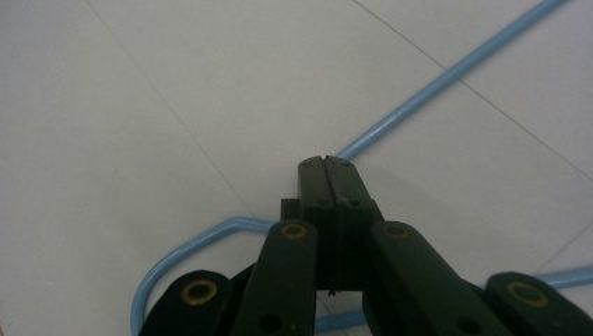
pixel (267, 133) z-depth (meters) = 0.12
pixel (109, 143) depth value (meters) = 0.14
pixel (279, 37) observed depth (meters) = 0.13
pixel (144, 206) distance from viewpoint (meters) = 0.13
depth reading for pixel (341, 83) (meters) = 0.12
estimated depth of pixel (183, 168) (meters) = 0.13
